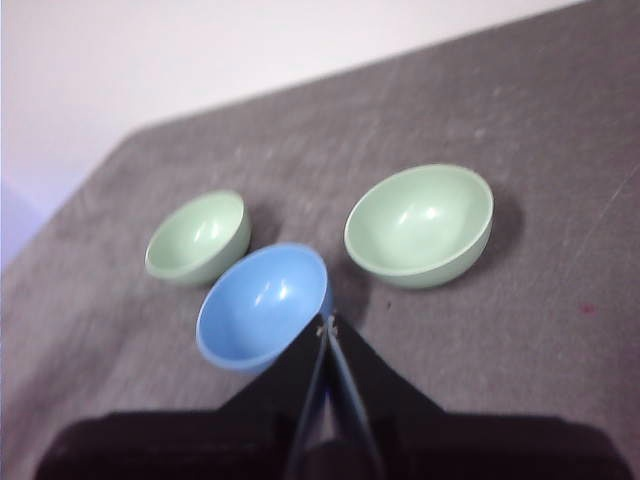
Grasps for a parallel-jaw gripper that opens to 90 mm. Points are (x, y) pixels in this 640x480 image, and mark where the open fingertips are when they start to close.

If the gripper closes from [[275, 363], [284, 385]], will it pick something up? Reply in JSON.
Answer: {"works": true}

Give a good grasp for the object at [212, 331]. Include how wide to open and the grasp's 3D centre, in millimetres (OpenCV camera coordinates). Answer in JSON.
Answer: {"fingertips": [[286, 310], [325, 245]], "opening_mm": 83, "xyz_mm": [-22, 39, 457]}

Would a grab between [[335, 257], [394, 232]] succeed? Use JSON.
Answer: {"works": true}

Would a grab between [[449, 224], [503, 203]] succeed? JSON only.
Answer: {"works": true}

